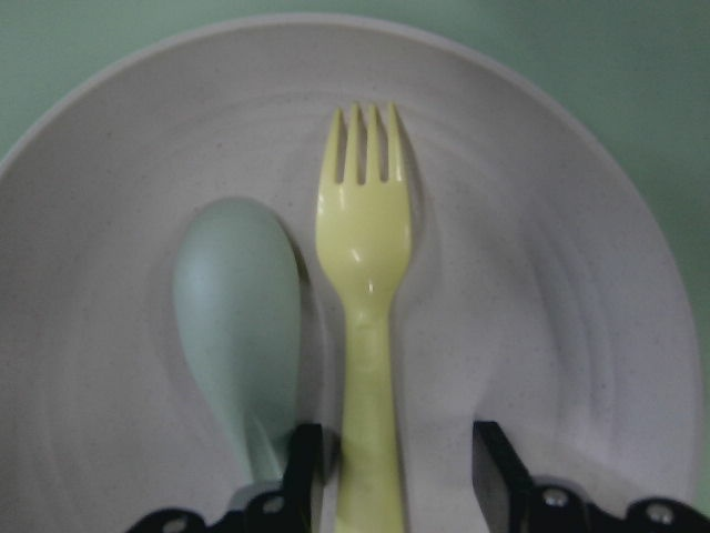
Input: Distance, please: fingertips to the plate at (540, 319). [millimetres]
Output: 61 millimetres
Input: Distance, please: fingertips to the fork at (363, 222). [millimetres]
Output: 74 millimetres
